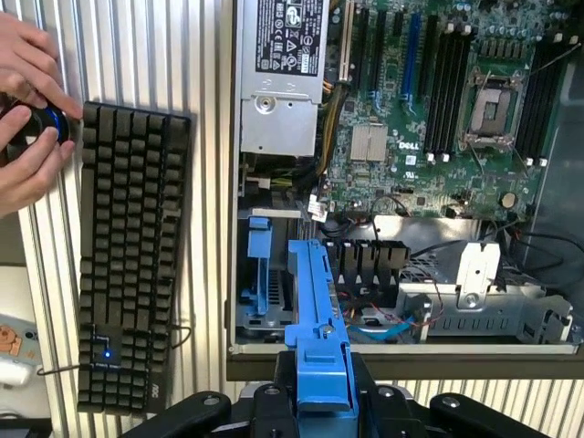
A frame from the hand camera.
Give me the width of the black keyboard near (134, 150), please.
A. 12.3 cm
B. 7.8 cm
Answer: A
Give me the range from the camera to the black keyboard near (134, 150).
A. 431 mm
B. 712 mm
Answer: A
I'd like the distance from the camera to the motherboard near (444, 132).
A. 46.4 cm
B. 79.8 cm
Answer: A
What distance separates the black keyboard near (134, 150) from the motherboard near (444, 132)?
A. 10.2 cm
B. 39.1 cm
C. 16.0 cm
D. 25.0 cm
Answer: B
